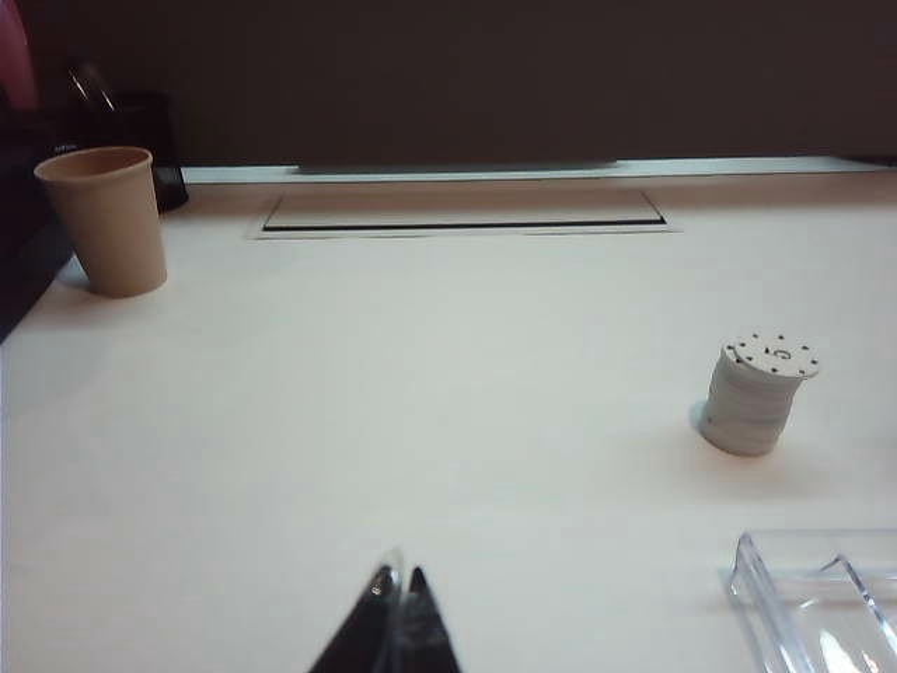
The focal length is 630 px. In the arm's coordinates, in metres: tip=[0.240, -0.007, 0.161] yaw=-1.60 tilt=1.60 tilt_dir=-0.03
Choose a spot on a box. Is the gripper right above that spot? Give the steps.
Box: at (820, 604)
Spot straight below the gripper: below the image
Offset right in the image ≈ 0.142 m
Offset up in the image ≈ 0.108 m
Image right, in the arm's axes = (cos(yaw), sin(yaw)) = (cos(-1.60), sin(-1.60)) = (-0.029, -1.000)
Image up, in the arm's axes = (-sin(yaw), cos(yaw)) = (1.000, -0.029)
Move = offset right × image right + offset up × image up = 0.142 × (-0.029, -1.000) + 0.108 × (1.000, -0.029) = (0.104, -0.145) m
Target = tip + move = (0.240, -0.007) + (0.104, -0.145) = (0.344, -0.152) m
Length of the move = √(0.104² + (-0.145)²) = 0.178 m
Lined up (within 0.02 m)? 0.178 ≥ 0.02, so no
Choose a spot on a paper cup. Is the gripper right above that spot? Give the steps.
Paper cup: at (103, 219)
Spot straight below the gripper: below the image
Offset right in the image ≈ -0.244 m
Offset up in the image ≈ 0.360 m
Image right, in the arm's axes = (cos(yaw), sin(yaw)) = (cos(-1.60), sin(-1.60)) = (-0.029, -1.000)
Image up, in the arm's axes = (-sin(yaw), cos(yaw)) = (1.000, -0.029)
Move = offset right × image right + offset up × image up = -0.244 × (-0.029, -1.000) + 0.360 × (1.000, -0.029) = (0.367, 0.234) m
Target = tip + move = (0.240, -0.007) + (0.367, 0.234) = (0.607, 0.227) m
Length of the move = √(0.367² + 0.234²) = 0.435 m
Lined up (within 0.02 m)? 0.435 ≥ 0.02, so no
